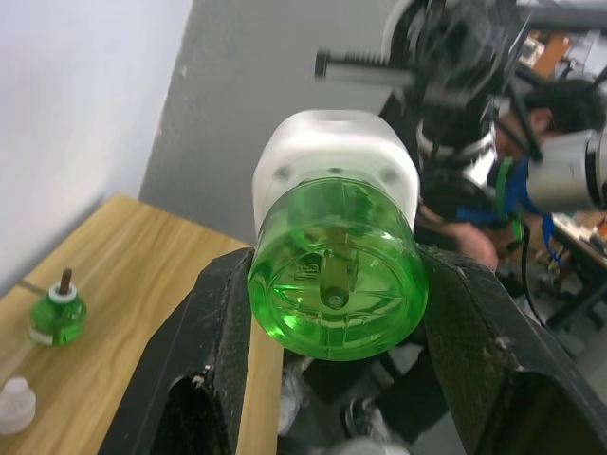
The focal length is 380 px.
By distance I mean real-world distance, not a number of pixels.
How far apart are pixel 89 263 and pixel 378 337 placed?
1.390 ft

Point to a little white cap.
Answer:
(14, 406)

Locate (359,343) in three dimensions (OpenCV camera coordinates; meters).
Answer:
(0.014, 0.029, 0.092)

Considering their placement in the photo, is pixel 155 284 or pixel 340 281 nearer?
pixel 340 281

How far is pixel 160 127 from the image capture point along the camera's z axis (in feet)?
2.281

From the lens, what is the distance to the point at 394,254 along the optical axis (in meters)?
0.082

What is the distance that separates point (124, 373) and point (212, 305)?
330 millimetres

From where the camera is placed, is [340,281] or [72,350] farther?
[72,350]

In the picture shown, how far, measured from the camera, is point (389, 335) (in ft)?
0.294

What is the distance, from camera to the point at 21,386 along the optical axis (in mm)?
268

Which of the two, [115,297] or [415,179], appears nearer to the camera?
[415,179]

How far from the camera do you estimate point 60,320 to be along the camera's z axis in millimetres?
328

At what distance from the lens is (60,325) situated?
1.080ft

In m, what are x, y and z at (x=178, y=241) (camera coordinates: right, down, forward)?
(-0.172, 0.022, 0.527)

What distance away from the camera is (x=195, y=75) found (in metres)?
0.656

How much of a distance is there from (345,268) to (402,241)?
0.015 metres

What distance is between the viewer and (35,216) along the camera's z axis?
37.2 centimetres

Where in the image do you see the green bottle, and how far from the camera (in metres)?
(333, 280), 0.086 metres

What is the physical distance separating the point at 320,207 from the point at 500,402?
5.3 centimetres
